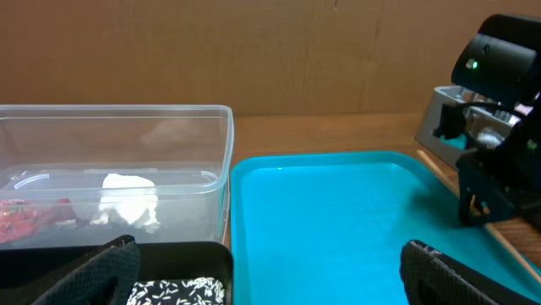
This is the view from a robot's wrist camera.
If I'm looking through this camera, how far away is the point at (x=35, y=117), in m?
That's 0.349 meters.
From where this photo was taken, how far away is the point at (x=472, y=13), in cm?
56.8 centimeters.
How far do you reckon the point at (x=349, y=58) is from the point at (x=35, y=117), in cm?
54.2 centimeters
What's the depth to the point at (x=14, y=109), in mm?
It's 332 millimeters away.
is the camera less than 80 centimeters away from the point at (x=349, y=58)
Yes
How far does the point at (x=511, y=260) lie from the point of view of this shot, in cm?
Close to 29.5 centimeters.
